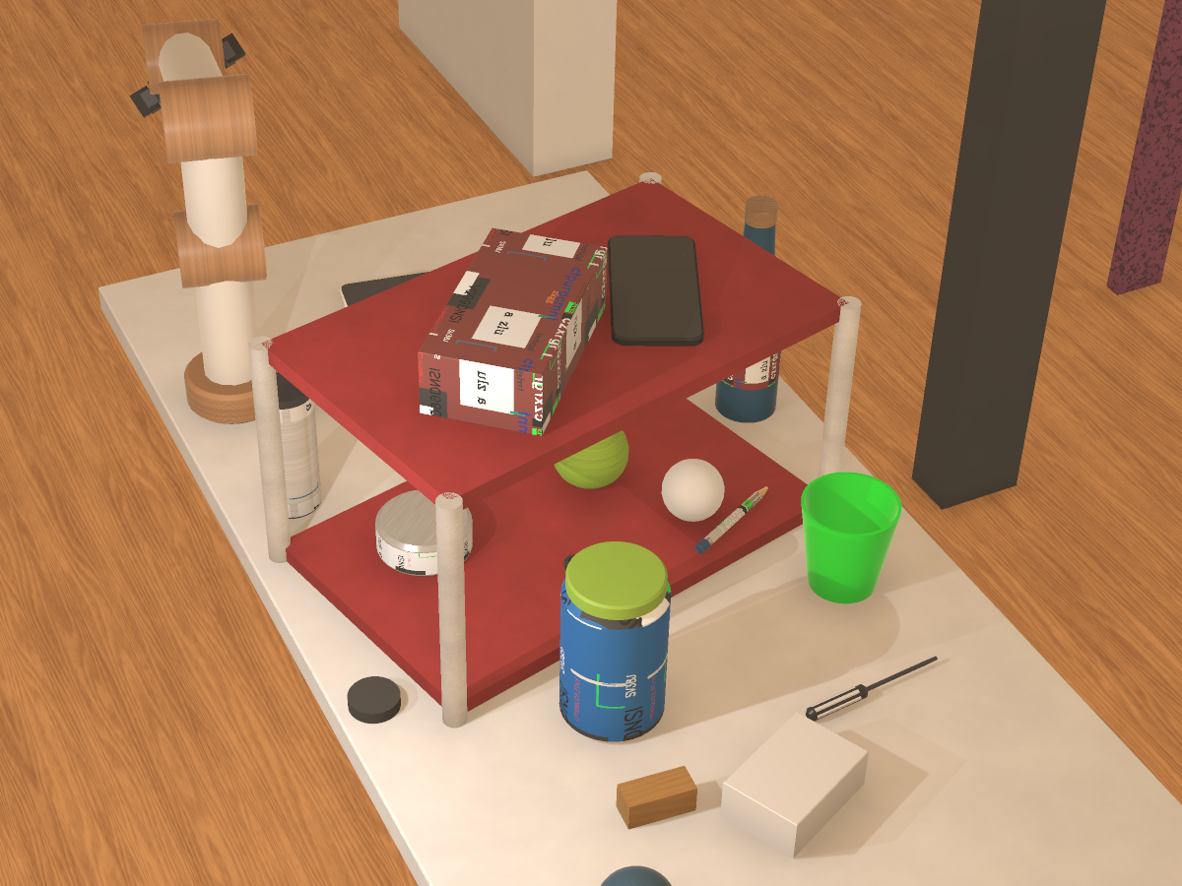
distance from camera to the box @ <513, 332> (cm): 168
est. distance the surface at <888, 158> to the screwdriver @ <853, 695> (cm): 258
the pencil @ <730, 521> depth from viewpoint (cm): 193
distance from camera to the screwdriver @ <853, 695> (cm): 177
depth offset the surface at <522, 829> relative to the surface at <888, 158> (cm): -254
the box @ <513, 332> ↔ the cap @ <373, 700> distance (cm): 33
